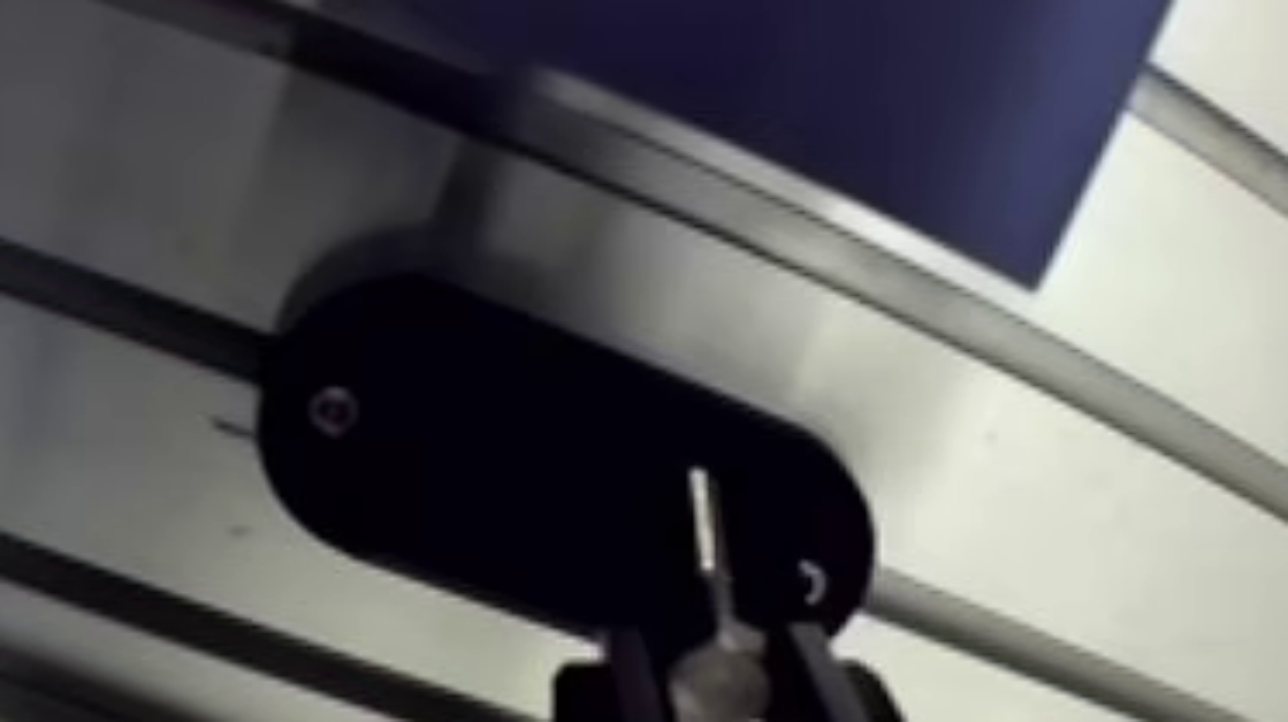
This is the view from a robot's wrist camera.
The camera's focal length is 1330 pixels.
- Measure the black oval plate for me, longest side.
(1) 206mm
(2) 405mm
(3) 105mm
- 3
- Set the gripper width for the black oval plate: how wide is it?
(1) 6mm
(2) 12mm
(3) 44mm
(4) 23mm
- 3
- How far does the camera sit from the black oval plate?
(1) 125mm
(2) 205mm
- 2
